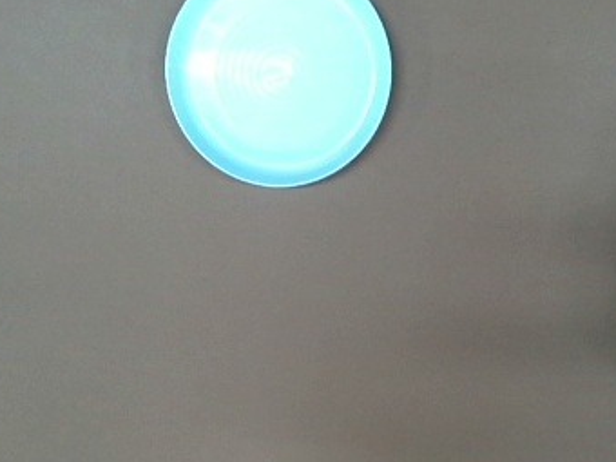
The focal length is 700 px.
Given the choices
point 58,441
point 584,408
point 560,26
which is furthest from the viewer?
point 58,441

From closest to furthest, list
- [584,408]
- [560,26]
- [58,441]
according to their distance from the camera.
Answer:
1. [560,26]
2. [584,408]
3. [58,441]

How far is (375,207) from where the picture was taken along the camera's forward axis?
1.987ft

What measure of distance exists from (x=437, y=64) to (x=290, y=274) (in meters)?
0.22

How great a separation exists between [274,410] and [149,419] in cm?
11.8

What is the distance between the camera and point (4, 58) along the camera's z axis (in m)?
0.62

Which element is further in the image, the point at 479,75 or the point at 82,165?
the point at 82,165

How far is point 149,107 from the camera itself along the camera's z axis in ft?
2.01

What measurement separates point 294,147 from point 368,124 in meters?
0.07

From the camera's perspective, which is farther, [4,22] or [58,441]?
[58,441]

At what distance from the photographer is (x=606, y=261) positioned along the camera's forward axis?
1.942 ft

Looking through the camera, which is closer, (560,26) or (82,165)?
(560,26)

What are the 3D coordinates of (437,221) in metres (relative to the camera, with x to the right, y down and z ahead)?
(0.112, -0.007, 0.602)

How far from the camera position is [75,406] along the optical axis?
661mm

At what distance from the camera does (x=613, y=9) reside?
22.14 inches

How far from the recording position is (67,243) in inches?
25.13

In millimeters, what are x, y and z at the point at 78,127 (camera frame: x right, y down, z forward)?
(-196, -88, 622)

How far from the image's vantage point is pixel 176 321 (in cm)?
63.9

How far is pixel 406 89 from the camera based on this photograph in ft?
1.93

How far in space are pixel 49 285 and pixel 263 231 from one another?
0.20 meters

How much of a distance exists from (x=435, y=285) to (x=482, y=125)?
0.14 m

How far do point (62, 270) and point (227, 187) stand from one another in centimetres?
16.9

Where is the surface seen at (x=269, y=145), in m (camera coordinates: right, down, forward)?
(-0.032, -0.071, 0.601)
